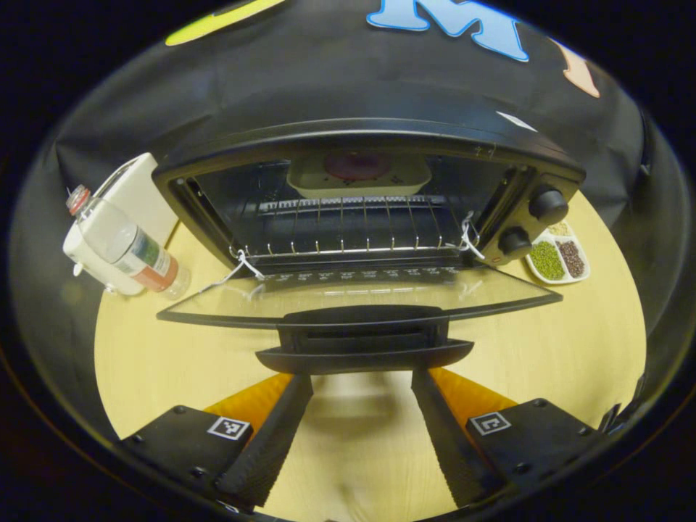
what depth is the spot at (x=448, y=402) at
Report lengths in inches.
About 3.2 inches from the camera.
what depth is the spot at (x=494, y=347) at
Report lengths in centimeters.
Approximately 18.8 centimeters.
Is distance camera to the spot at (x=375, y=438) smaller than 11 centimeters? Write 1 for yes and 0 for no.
0
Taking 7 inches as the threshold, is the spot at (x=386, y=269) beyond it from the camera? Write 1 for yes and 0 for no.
1
